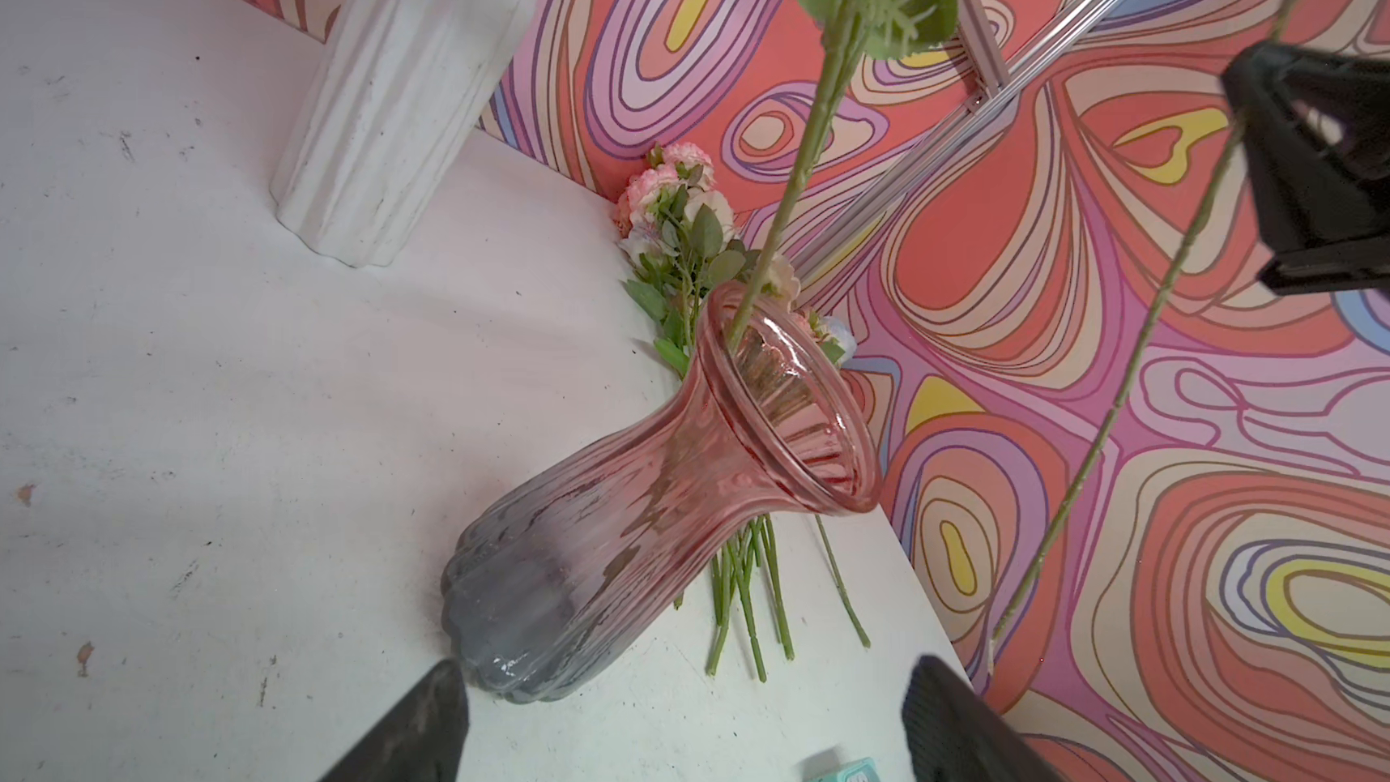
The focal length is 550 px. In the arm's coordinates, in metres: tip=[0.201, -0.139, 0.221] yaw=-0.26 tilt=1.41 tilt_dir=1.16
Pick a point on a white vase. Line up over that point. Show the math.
White vase: at (441, 0)
Where the gripper would land: below the picture
Error right in the picture ≈ -0.129 m
Error up in the picture ≈ 0.280 m
Picture right, in the arm's axes = (cos(yaw), sin(yaw)) = (cos(-0.26), sin(-0.26)) = (0.966, -0.257)
Picture up, in the arm's axes = (-sin(yaw), cos(yaw)) = (0.257, 0.966)
Move = error right × picture right + error up × picture up = -0.129 × (0.966, -0.257) + 0.280 × (0.257, 0.966) = (-0.053, 0.304) m
New position = tip + move = (0.201, -0.139) + (-0.053, 0.304) = (0.148, 0.165) m
Distance to move = √((-0.053)² + 0.304²) = 0.309 m
Already lined up (within 0.02 m)? 0.309 ≥ 0.02, so no
